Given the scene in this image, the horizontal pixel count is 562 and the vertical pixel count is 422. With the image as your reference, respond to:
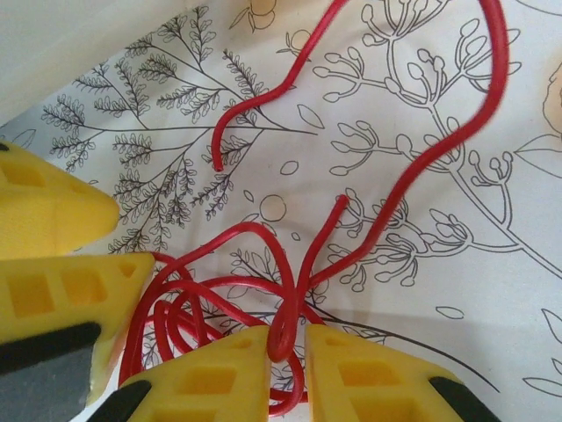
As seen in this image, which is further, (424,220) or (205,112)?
(205,112)

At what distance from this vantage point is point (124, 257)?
9.7cm

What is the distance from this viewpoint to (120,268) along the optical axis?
94mm

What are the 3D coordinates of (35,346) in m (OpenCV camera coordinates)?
(-0.046, 0.025, 0.063)

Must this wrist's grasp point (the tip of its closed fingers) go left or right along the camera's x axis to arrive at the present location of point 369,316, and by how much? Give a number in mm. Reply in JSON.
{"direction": "right", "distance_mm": 23}

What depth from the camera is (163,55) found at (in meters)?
0.128

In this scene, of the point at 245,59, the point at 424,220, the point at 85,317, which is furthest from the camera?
the point at 245,59

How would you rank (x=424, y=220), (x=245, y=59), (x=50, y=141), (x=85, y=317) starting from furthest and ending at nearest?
1. (x=50, y=141)
2. (x=245, y=59)
3. (x=424, y=220)
4. (x=85, y=317)

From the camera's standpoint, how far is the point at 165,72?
127mm

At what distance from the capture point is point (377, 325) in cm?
9.8

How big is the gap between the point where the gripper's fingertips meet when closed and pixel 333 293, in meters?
0.020

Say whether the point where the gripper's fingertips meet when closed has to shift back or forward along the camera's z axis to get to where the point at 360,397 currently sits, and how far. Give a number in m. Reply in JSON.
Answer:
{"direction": "back", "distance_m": 0.035}

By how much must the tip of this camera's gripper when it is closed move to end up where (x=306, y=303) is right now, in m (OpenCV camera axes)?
(0.006, -0.007, 0.012)

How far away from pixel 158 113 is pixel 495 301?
124 mm

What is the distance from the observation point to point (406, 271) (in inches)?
3.78

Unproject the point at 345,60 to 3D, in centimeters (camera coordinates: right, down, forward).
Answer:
(1.9, -4.6, 10.5)

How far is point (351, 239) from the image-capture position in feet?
0.333

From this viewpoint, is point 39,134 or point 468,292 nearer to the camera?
point 468,292

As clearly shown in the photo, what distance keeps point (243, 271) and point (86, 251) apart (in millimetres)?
70

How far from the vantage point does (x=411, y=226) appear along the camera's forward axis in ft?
0.315

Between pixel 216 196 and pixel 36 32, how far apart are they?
6.9 cm

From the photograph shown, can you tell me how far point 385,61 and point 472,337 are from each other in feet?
0.264

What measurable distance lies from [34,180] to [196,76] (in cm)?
6.2

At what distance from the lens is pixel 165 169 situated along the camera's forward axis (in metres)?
0.125

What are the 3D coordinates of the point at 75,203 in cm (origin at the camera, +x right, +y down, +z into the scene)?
(-6.5, -0.2, 10.5)

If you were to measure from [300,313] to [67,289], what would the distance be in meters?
0.063

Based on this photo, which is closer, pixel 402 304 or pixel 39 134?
pixel 402 304
